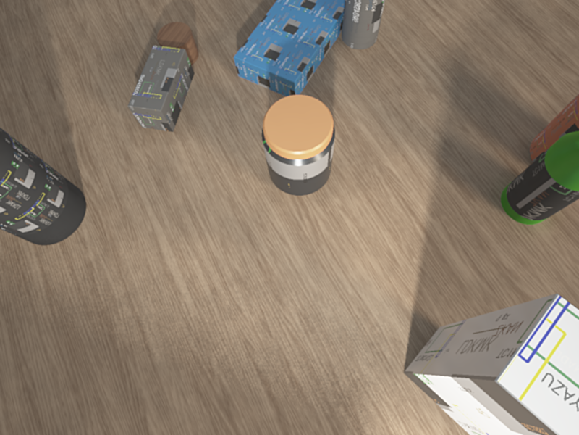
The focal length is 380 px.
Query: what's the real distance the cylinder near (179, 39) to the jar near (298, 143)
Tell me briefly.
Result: 28.0 centimeters or so.
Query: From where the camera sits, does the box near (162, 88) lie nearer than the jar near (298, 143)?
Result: no
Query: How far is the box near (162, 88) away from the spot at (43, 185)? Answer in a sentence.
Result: I get 18.6 centimeters.
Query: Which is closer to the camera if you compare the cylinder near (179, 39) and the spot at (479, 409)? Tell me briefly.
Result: Should be the spot at (479, 409).
